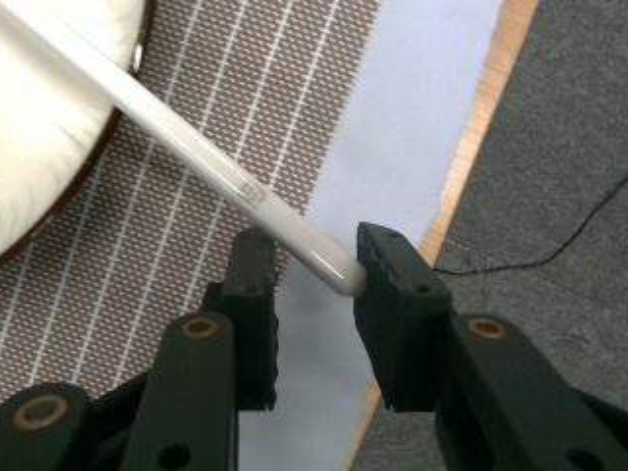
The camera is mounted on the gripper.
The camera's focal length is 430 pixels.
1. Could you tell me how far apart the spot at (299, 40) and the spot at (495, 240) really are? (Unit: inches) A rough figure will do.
30 in
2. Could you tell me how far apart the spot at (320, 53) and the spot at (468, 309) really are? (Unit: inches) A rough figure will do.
30 in
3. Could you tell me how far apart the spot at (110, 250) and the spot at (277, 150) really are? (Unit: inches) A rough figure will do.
2 in
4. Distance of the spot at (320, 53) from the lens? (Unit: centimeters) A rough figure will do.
13 cm
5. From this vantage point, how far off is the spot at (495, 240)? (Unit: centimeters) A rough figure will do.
80 cm
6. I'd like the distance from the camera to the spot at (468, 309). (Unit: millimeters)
806 mm
